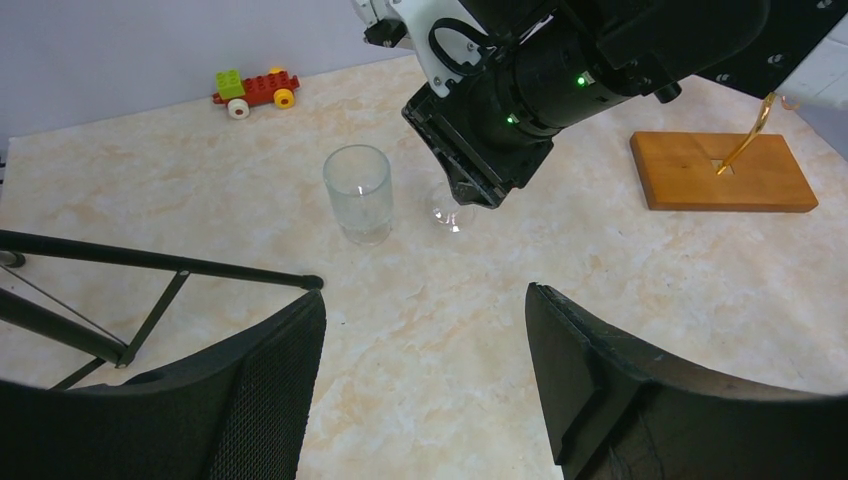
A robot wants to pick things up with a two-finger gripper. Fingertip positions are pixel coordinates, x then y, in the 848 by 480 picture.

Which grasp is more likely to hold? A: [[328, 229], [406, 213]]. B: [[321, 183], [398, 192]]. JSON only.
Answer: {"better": "B", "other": "slips"}

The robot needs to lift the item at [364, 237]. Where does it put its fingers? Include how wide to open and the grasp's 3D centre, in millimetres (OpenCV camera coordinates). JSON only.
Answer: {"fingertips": [[318, 193], [400, 179]], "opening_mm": 88, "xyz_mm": [-75, -57, 459]}

